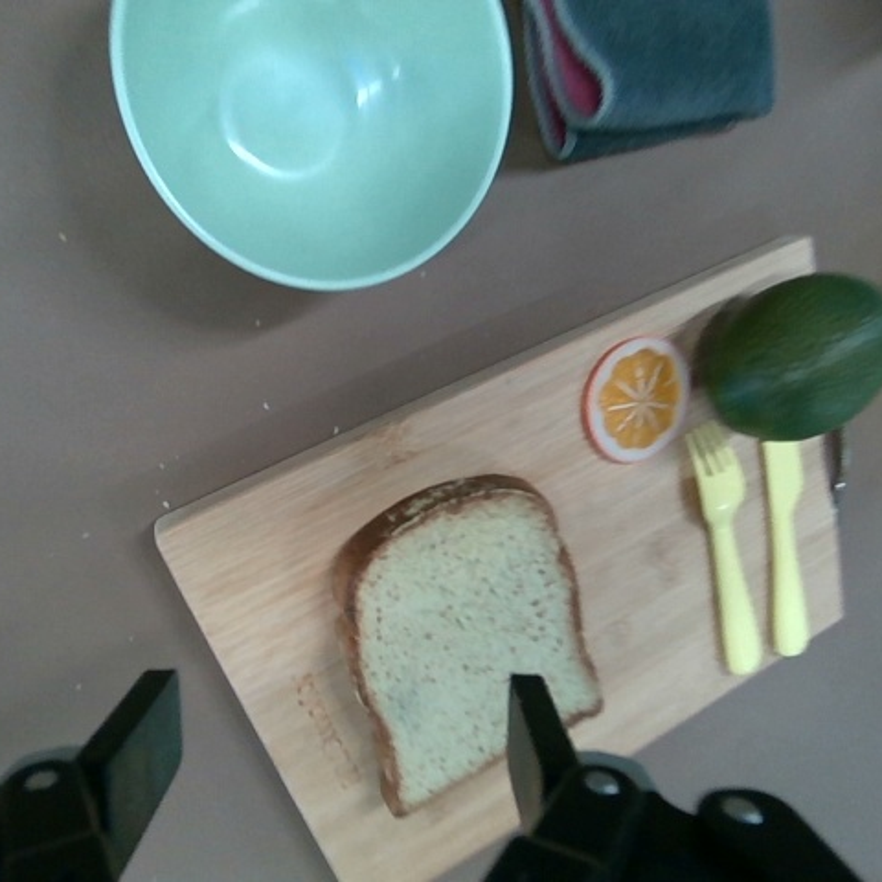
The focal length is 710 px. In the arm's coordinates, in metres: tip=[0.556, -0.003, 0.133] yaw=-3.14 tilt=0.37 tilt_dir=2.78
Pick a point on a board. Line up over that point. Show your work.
Board: at (263, 570)
Where the gripper would land: (256, 525)
Offset right in the image ≈ 0.002 m
Offset up in the image ≈ -0.020 m
Image right, in the arm's axes = (cos(yaw), sin(yaw)) = (cos(-3.14), sin(-3.14)) = (-1.000, -0.002)
Image up, in the arm's axes = (-sin(yaw), cos(yaw)) = (0.002, -1.000)
Move = offset right × image right + offset up × image up = 0.002 × (-1.000, -0.002) + (-0.020) × (0.002, -1.000) = (-0.002, 0.020) m
Target = tip + move = (0.556, -0.003) + (-0.002, 0.020) = (0.554, 0.017) m
Length of the move = √((-0.002)² + 0.020²) = 0.02010 m
Lined up already (within 0.02 m)? 0.02010 ≥ 0.02, so no
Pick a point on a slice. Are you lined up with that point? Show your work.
Slice: at (463, 633)
Where the gripper would land: (256, 525)
Offset right in the image ≈ 0.086 m
Offset up in the image ≈ -0.059 m
Image right, in the arm's axes = (cos(yaw), sin(yaw)) = (cos(-3.14), sin(-3.14)) = (-1.000, -0.002)
Image up, in the arm's axes = (-sin(yaw), cos(yaw)) = (0.002, -1.000)
Move = offset right × image right + offset up × image up = 0.086 × (-1.000, -0.002) + (-0.059) × (0.002, -1.000) = (-0.086, 0.059) m
Target = tip + move = (0.556, -0.003) + (-0.086, 0.059) = (0.470, 0.056) m
Length of the move = √((-0.086)² + 0.059²) = 0.104 m
Lined up (within 0.02 m)? 0.104 ≥ 0.02, so no
